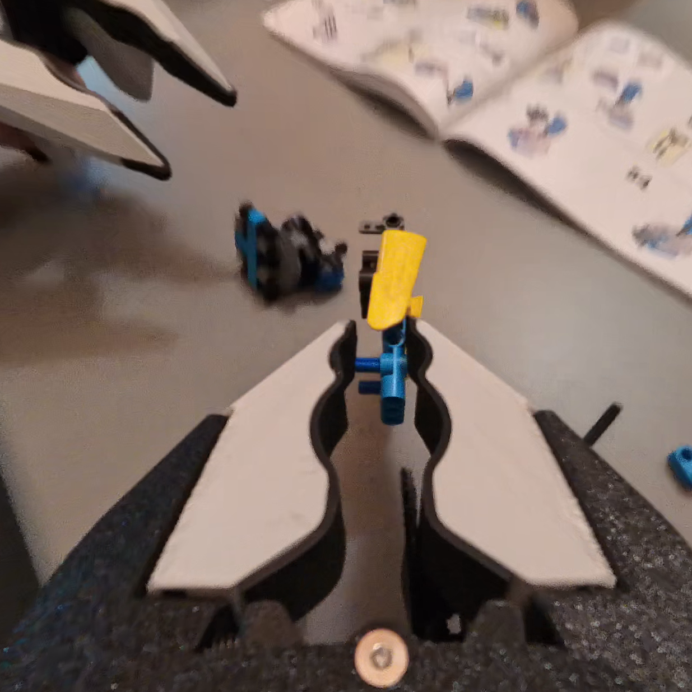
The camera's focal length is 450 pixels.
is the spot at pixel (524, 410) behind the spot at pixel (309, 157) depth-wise No.
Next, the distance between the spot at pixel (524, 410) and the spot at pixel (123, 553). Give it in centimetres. About 7.6 centimeters.
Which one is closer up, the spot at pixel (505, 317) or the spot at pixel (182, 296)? The spot at pixel (505, 317).
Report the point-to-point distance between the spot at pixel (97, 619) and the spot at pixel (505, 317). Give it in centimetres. About 18.7 centimeters.
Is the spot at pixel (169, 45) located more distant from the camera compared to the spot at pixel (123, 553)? Yes.
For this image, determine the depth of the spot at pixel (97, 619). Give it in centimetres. About 6.0 centimeters.
